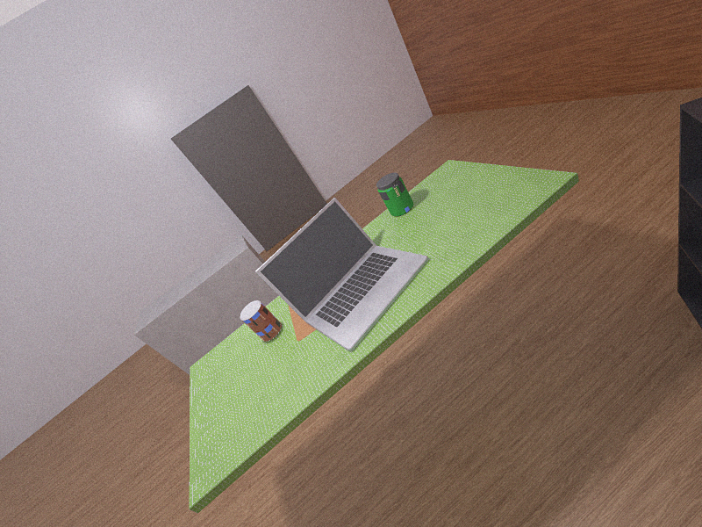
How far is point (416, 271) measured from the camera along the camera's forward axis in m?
0.875

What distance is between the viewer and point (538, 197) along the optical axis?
85.9 centimetres

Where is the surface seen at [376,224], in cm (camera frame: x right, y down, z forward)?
(9.3, -14.0, 119.1)

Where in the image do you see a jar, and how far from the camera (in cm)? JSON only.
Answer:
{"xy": [395, 194], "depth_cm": 109.5}

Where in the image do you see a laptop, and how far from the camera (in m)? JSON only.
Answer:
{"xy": [339, 276], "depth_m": 1.007}

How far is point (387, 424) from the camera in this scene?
4.732 feet

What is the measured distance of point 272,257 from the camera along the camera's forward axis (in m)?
0.934

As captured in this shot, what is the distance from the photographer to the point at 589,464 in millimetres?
1015

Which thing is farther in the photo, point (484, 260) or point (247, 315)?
point (247, 315)

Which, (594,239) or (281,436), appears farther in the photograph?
(594,239)

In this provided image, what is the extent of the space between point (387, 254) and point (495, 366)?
2.548 ft

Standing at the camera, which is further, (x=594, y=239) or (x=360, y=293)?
(x=594, y=239)

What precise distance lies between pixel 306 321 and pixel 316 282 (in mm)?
115

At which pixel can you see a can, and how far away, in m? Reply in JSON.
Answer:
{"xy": [261, 321], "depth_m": 0.958}

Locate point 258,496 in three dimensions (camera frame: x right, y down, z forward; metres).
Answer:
(-0.418, 1.052, 1.505)

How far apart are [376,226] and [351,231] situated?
0.581 feet

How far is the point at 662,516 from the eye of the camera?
868 millimetres

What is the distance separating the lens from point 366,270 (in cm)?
98.7

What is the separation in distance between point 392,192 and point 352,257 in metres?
0.259

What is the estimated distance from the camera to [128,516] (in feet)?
5.955
